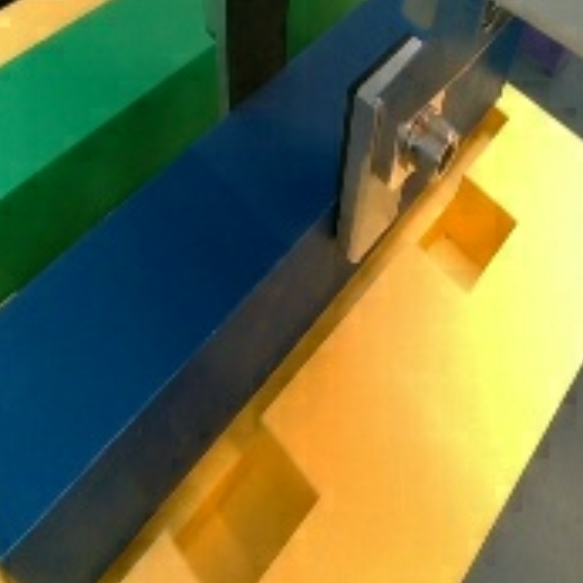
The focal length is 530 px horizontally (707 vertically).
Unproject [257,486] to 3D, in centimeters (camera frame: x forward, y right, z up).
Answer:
(16.2, -1.0, -4.5)

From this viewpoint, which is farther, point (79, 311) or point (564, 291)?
point (564, 291)

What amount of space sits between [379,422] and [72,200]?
102mm

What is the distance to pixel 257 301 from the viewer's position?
0.393ft

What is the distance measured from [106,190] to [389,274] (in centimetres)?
9.2

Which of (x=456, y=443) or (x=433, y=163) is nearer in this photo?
(x=433, y=163)

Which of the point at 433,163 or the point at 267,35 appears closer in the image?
the point at 433,163

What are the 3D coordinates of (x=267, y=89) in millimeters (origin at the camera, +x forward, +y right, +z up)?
(147, -7, 43)

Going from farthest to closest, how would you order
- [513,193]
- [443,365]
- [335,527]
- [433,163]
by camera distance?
[513,193], [443,365], [335,527], [433,163]

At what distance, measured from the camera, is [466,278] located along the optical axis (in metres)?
0.204

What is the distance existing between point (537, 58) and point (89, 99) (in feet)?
0.859

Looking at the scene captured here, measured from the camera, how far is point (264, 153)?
0.443 feet

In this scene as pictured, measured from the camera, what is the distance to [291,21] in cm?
19.4

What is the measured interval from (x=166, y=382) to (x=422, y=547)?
0.238 ft

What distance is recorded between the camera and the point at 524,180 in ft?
0.631

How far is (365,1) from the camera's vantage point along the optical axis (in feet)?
0.561

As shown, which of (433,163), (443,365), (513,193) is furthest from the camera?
(513,193)

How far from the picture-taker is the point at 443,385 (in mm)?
153

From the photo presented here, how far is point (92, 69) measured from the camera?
0.159 m

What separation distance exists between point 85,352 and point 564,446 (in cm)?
18.3

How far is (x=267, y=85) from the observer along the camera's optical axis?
0.147 metres

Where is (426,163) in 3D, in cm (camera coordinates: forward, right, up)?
(10.9, 2.8, 2.0)

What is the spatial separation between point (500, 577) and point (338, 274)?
0.101 metres
